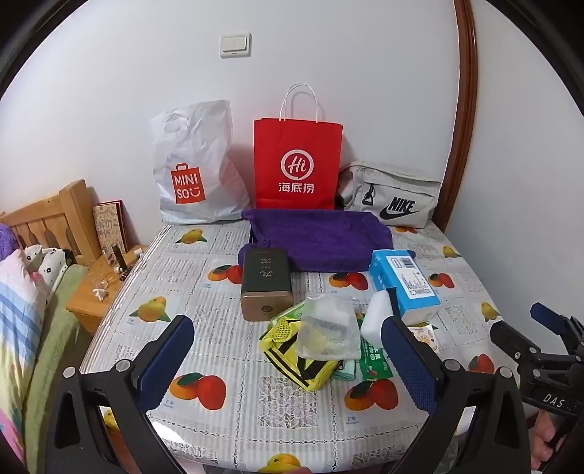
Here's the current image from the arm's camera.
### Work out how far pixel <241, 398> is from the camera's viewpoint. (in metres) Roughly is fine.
0.25 metres

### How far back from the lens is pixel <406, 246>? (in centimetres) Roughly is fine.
57 centimetres

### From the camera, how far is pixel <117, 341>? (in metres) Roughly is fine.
0.28 metres

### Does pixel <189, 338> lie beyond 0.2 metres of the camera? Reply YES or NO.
NO

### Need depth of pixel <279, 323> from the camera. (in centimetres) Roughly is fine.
29 centimetres

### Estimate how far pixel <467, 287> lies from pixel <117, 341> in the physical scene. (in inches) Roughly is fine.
30 inches

